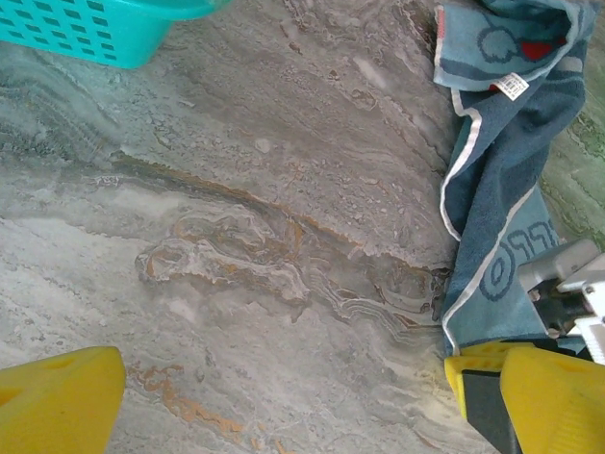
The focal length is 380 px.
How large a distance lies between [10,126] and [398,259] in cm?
24.9

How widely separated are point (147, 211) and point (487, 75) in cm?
29.4

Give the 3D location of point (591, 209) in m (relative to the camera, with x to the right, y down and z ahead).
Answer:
(0.291, -0.018, 0.373)

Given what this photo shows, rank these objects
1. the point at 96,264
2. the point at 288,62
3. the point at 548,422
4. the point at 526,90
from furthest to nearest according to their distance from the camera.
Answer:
1. the point at 526,90
2. the point at 288,62
3. the point at 96,264
4. the point at 548,422

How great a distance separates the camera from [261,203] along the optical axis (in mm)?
243

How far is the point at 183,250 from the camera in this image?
0.220 metres

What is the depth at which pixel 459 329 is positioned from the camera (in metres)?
0.283

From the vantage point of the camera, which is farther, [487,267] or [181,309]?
[487,267]

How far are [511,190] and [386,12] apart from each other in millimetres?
182

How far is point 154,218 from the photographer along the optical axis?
0.217m

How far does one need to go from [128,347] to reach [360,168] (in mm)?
189

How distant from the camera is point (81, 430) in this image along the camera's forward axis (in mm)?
79

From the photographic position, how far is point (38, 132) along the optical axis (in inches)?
7.99

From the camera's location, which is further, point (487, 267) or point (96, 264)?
point (487, 267)

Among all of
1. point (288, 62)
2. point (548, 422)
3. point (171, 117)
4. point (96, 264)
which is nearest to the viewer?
point (548, 422)

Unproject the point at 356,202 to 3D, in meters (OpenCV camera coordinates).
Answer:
(0.039, -0.018, 0.271)

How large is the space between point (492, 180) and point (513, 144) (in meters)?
0.036

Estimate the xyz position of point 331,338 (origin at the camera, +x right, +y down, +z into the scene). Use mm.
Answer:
(19, 72, 245)

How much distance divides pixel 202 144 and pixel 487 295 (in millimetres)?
244

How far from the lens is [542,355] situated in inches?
3.27

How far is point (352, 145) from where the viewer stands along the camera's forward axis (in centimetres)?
27.8

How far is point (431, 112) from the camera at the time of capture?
1.031ft

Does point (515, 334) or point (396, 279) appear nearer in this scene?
point (396, 279)
